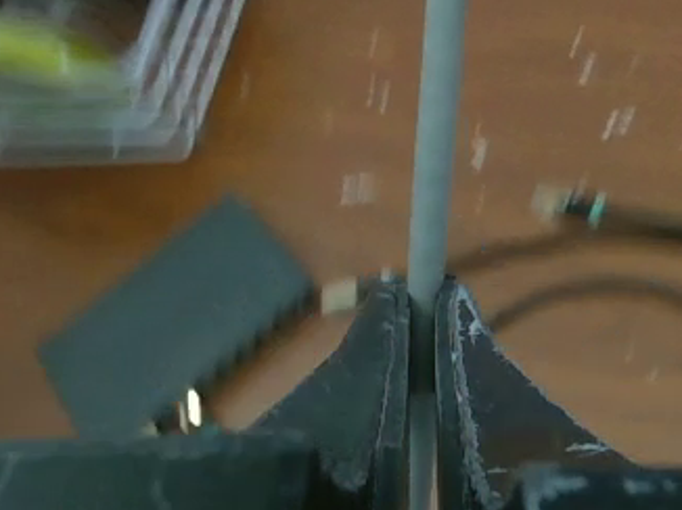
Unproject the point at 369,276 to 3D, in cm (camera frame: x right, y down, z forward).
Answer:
(1.8, 1.3, 50.1)

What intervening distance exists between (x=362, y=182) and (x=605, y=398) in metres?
0.21

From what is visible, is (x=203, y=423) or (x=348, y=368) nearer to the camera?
(x=348, y=368)

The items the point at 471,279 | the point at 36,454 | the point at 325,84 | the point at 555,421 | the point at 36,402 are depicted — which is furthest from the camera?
the point at 325,84

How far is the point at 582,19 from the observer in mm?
538

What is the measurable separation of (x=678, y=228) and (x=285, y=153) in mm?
262

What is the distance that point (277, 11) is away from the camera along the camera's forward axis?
2.074ft

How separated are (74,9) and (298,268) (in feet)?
0.97

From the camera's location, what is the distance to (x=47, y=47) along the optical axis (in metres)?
0.49

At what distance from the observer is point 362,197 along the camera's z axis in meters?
0.53

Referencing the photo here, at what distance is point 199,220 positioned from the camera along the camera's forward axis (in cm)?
53.1

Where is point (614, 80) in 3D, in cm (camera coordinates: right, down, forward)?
(17.5, -11.2, 50.8)

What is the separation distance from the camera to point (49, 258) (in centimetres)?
59.0

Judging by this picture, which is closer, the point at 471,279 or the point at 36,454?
the point at 36,454

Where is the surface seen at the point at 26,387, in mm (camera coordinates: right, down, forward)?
(-196, 82, 547)

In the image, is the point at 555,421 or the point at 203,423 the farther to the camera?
the point at 203,423

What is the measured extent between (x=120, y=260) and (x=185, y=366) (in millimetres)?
118

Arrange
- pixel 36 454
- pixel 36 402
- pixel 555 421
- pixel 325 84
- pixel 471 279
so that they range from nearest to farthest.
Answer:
1. pixel 36 454
2. pixel 555 421
3. pixel 471 279
4. pixel 36 402
5. pixel 325 84

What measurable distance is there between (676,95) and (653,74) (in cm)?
2.2

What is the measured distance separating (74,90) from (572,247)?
323 millimetres

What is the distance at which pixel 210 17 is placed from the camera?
0.58 meters

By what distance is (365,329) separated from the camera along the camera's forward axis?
0.12 metres

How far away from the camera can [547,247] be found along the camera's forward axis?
1.549 feet
